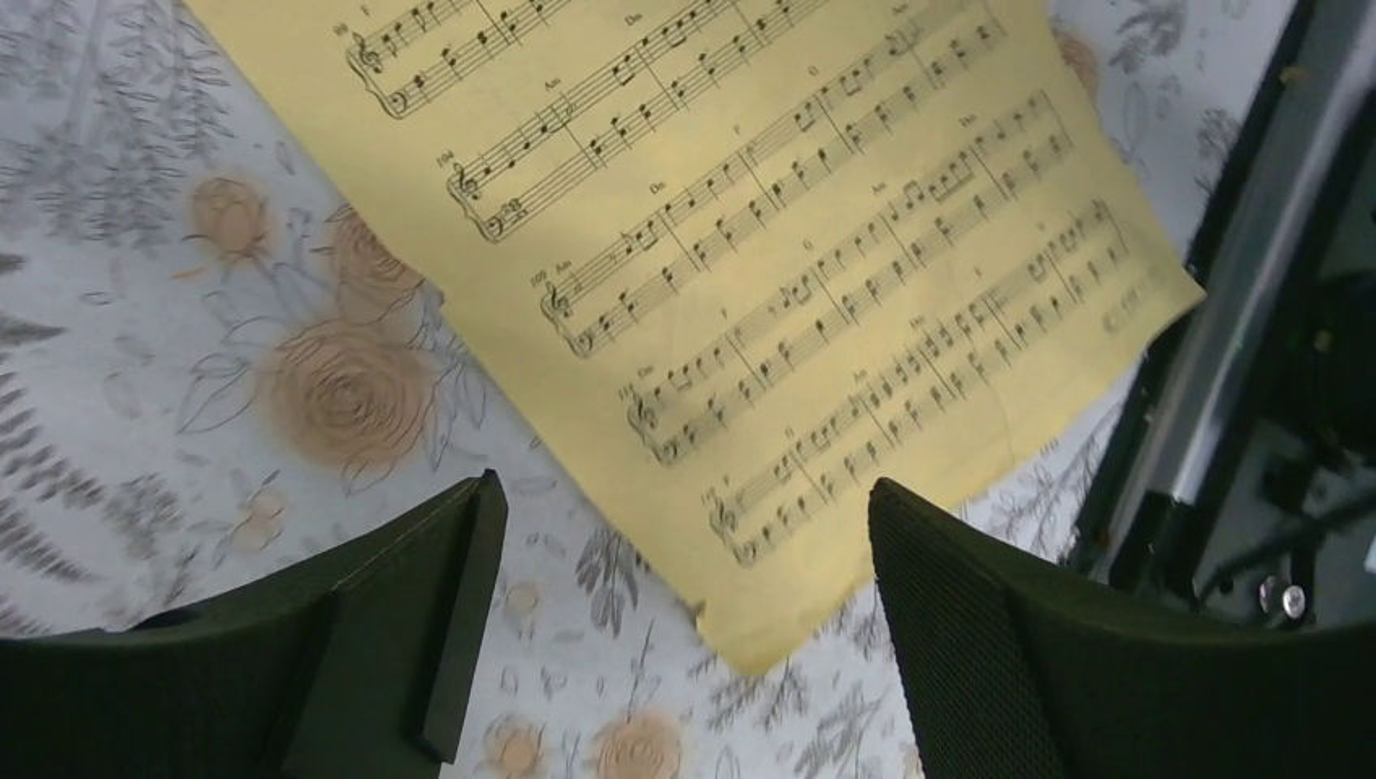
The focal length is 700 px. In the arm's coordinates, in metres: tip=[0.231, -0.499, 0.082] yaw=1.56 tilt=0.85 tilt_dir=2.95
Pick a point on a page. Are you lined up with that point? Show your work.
Page: pixel (763, 244)
Going straight down, the gripper lands at: (641, 449)
Offset right in the picture ≈ 0.037 m
Offset up in the picture ≈ 0.062 m
Picture right, in the arm's axes = (cos(yaw), sin(yaw)) = (cos(1.56), sin(1.56)) = (0.011, 1.000)
Picture up, in the arm's axes = (-sin(yaw), cos(yaw)) = (-1.000, 0.011)
Move = offset right * picture right + offset up * picture up = 0.037 * (0.011, 1.000) + 0.062 * (-1.000, 0.011) = (-0.062, 0.038) m
New position = tip + move = (0.231, -0.499) + (-0.062, 0.038) = (0.169, -0.461) m
Length of the move = sqrt((-0.062)^2 + 0.038^2) = 0.073 m
Lined up (within 0.02 m)? 0.073 >= 0.02, so no
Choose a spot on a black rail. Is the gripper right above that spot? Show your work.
Black rail: pixel (1250, 309)
Going straight down, the gripper lands at: (641, 449)
Offset right in the picture ≈ 0.217 m
Offset up in the picture ≈ 0.046 m
Picture right, in the arm's axes = (cos(yaw), sin(yaw)) = (cos(1.56), sin(1.56)) = (0.011, 1.000)
Picture up, in the arm's axes = (-sin(yaw), cos(yaw)) = (-1.000, 0.011)
Move = offset right * picture right + offset up * picture up = 0.217 * (0.011, 1.000) + 0.046 * (-1.000, 0.011) = (-0.044, 0.218) m
New position = tip + move = (0.231, -0.499) + (-0.044, 0.218) = (0.187, -0.281) m
Length of the move = sqrt((-0.044)^2 + 0.218^2) = 0.222 m
Lined up (within 0.02 m)? 0.222 >= 0.02, so no
